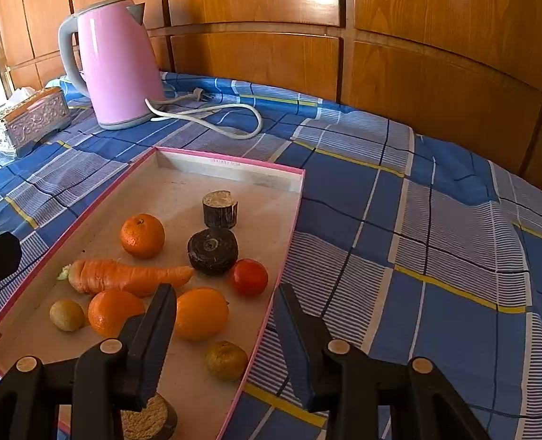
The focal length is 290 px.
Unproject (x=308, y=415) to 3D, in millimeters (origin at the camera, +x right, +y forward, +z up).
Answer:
(29, 154, -123)

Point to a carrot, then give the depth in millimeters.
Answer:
(130, 275), 196 millimeters

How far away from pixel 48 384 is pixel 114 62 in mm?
497

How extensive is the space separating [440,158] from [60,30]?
2.275 ft

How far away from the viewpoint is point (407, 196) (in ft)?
1.093

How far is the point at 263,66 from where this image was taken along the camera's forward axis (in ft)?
1.645

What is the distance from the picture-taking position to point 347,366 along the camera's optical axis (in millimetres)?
72

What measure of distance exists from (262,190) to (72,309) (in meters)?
0.224

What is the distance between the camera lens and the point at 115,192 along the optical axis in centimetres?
27.5

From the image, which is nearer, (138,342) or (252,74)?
(138,342)

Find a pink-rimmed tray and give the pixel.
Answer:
(292,214)

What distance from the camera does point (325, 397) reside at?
0.066 m

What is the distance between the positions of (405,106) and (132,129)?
0.482 metres

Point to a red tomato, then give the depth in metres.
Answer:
(248,276), 0.211 metres

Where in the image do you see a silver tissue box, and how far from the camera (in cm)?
(29, 121), 40.6 cm

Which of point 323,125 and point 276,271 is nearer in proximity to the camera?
point 276,271

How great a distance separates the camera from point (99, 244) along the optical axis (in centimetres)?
24.6

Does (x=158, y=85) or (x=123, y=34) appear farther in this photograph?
(x=158, y=85)

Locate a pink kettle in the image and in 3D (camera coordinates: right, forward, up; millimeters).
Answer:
(114, 65), at (-254, 388, 264)

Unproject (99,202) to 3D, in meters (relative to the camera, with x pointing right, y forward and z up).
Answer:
(-0.170, 0.254, 0.018)

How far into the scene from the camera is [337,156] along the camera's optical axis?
1.285 feet

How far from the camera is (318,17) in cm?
40.3
